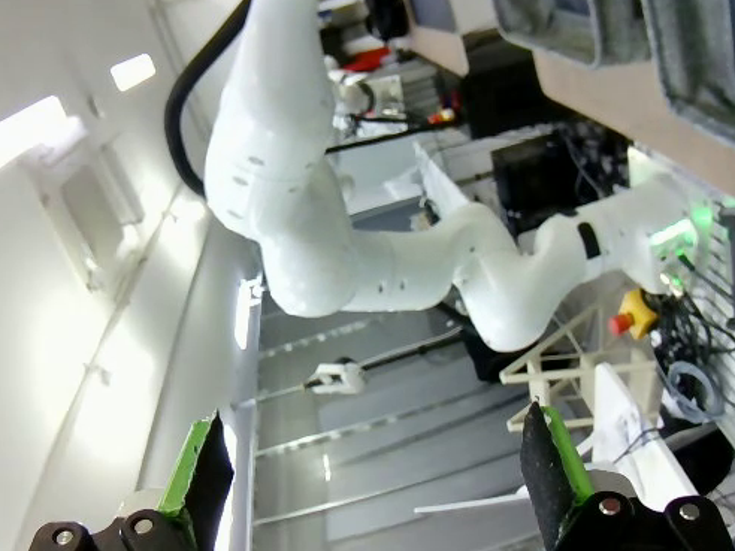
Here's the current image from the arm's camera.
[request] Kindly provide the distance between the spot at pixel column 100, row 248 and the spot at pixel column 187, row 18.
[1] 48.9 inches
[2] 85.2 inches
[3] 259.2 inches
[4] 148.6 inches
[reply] 4
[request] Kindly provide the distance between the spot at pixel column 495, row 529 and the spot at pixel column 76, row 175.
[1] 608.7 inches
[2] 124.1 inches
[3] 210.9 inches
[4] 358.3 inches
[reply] 2
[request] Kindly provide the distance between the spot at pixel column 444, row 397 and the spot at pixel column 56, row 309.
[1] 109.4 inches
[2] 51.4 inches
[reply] 1
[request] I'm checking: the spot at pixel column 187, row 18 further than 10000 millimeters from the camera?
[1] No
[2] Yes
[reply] 1
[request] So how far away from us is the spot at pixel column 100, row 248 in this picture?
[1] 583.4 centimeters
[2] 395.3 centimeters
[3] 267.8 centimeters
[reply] 3
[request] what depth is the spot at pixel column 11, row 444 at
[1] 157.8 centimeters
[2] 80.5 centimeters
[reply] 1
